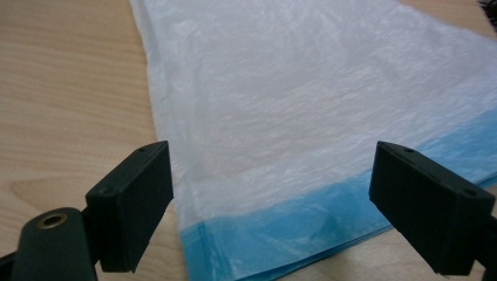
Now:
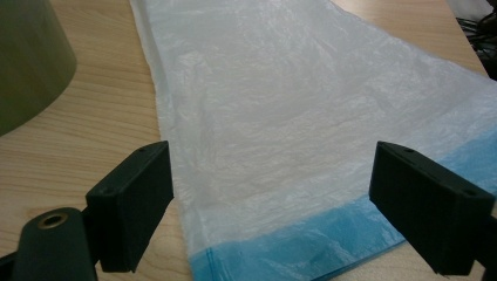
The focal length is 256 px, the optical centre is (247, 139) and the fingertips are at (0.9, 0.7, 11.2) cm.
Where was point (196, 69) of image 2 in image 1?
[191, 38]
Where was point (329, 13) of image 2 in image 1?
out of view
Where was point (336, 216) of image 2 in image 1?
[338, 190]
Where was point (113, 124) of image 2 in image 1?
[102, 96]
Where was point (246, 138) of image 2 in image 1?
[243, 110]
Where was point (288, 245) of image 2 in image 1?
[286, 220]
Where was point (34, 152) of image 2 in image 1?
[17, 124]
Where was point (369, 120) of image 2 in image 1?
[375, 91]
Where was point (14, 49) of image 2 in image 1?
out of view
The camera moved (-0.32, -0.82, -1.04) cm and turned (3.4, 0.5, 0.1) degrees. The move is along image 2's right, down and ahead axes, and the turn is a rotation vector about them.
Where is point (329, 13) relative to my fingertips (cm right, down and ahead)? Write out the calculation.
Same point in image 1: out of view, so can't triangulate
Depth ≈ 28.9 cm
Right of the camera ≈ 9.3 cm
Down from the camera ≈ -14.4 cm
From the fingertips = (right, down, depth) - fingertips = (9.3, -14.4, 28.9) - (0.9, 0.7, 11.2) = (8.4, -15.1, 17.7) cm
Between the fingers? no
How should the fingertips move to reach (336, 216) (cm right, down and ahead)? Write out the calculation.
Same point in image 1: (338, 190)
Lens distortion: small
Without the rotation = (338, 190) rotated by (-3.4, -0.5, -0.1) degrees = (337, 206)
Parallax in y = 206 - 216 = -10 px
Pixels from centre = 206 - 139 = 67 px
Depth = (focal length * move down - pixels from centre * move ahead) / parallax = (256 * (-0.82) - 67 * (-1.04)) / (-10) = (-209.92 - (-69.68)) / (-10) = -140.24 / (-10) = 14.0 cm
Right of the camera = (x - centre x) * depth / focal length = (336 - 247) * 14.0 / 256 = 4.9 cm
Down from the camera = (y - centre y) * depth / focal length = (216 - 139) * 14.0 / 256 = 4.2 cm
From the fingertips = (right, down, depth) - fingertips = (4.9, 4.2, 14.0) - (0.9, 0.7, 11.2) = (4.0, 3.5, 2.8) cm
Between the fingers? no
